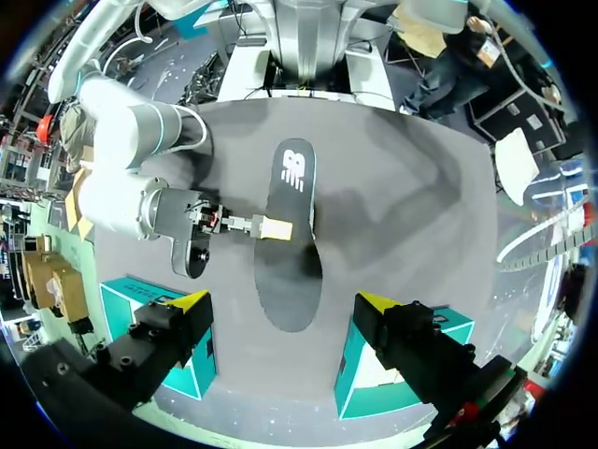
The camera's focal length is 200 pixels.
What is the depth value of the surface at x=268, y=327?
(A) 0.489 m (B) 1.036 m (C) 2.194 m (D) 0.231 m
A
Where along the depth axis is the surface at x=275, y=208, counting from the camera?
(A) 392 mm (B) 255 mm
B
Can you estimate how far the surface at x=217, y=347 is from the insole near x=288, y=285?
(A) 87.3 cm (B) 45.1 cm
B
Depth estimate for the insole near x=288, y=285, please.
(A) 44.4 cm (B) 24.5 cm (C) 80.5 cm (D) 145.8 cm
B
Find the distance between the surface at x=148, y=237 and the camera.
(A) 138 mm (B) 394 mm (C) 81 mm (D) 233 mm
D
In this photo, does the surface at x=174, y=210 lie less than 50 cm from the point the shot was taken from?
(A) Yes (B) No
A
